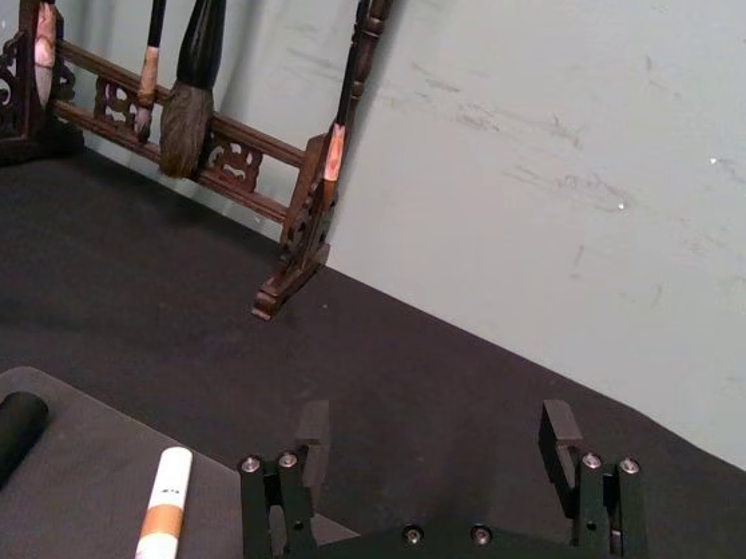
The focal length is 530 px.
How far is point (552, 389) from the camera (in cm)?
40.0
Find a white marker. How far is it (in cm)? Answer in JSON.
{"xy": [163, 520], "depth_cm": 21.5}
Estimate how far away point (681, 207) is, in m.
0.353
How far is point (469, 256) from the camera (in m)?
0.410
